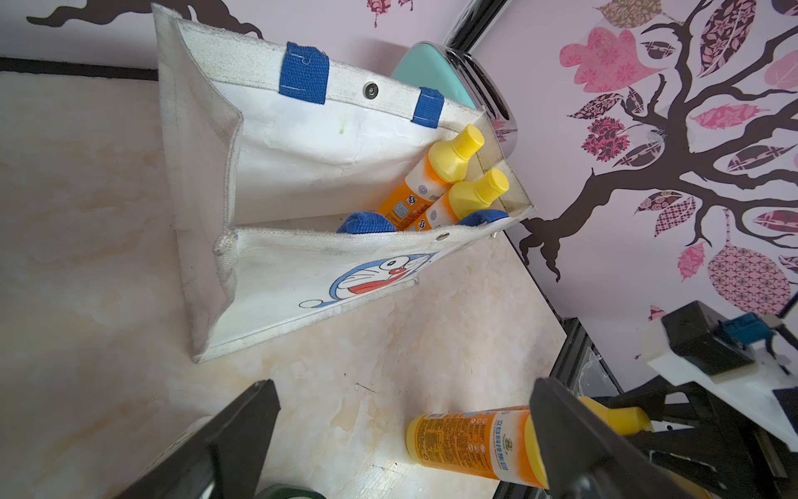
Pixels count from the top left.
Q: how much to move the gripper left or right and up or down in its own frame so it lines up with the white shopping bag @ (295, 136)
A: left 3.8 inches, up 2.0 inches
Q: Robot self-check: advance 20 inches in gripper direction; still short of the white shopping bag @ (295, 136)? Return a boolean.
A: false
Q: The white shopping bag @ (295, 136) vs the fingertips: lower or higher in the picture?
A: higher
